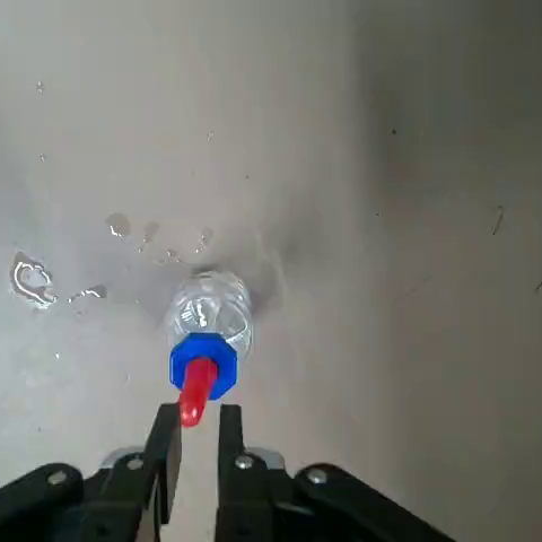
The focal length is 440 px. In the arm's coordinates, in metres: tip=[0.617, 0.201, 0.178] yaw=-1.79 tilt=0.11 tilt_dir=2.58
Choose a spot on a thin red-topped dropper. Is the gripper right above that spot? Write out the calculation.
Thin red-topped dropper: pixel (200, 373)
Spot straight below the gripper: (214, 353)
Gap right in the picture ~ -0.006 m
Gap up in the picture ~ -0.004 m
Picture right, in the arm's axes = (cos(yaw), sin(yaw)) = (cos(-1.79), sin(-1.79)) = (-0.217, -0.976)
Picture up, in the arm's axes = (-sin(yaw), cos(yaw)) = (0.976, -0.217)
Move = gap right * picture right + gap up * picture up = -0.006 * (-0.217, -0.976) + (-0.004) * (0.976, -0.217) = (-0.003, 0.007) m
Target = tip + move = (0.617, 0.201) + (-0.003, 0.007) = (0.614, 0.208) m
Length of the move = sqrt((-0.003)**2 + 0.007**2) = 0.008 m
Lined up (within 0.02 m)? 0.008 < 0.02, so yes
